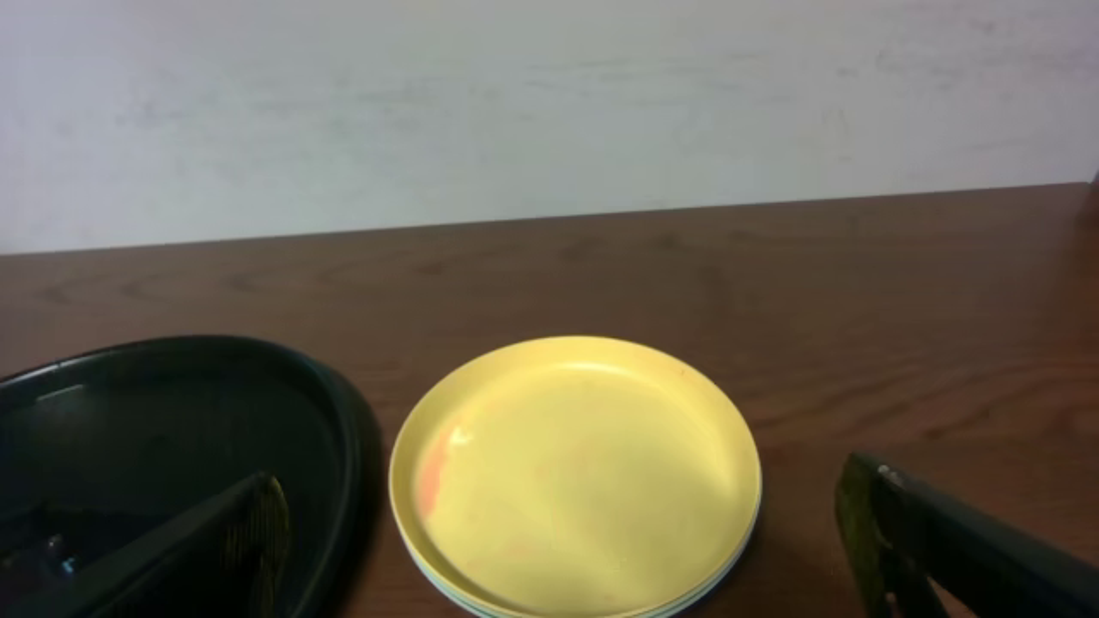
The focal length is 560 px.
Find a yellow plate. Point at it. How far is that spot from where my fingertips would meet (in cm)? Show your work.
Where the fingertips would meet: at (543, 511), depth ≈ 9.5 cm
Yellow plate: at (576, 472), depth ≈ 29.9 cm
Ahead = object depth - fingertip depth = 29.9 - 9.5 = 20.4 cm
Right of the fingertips ≈ 1.7 cm
Down from the fingertips ≈ 5.5 cm
Distance = sqrt(ahead^2 + right^2 + down^2) = sqrt(20.4^2 + 1.7^2 + 5.5^2) = 21.2 cm
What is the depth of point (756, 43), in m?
0.52
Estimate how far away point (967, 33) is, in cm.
51.0
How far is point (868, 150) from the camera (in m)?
0.57
